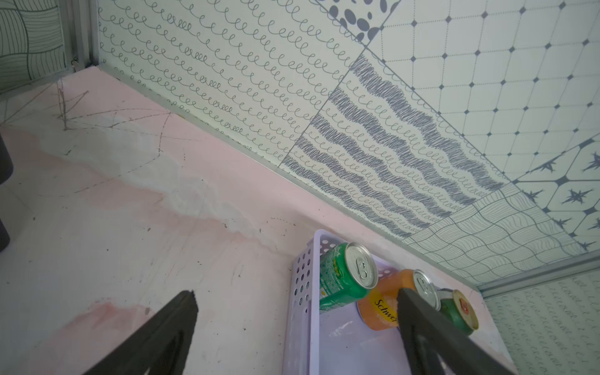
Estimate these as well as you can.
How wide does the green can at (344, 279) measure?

roughly 0.074 m

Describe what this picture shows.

A gripper's dark fingers reach over a pale, pink-stained surface towards a light purple plastic basket holding green and orange cans, beside a patterned fabric or panel.

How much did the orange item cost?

The photo can't show that.

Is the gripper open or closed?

The gripper is open, with its two dark fingers spread apart.

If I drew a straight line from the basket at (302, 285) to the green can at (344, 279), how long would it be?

roughly 0.068 m

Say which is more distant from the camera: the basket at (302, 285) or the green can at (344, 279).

the basket

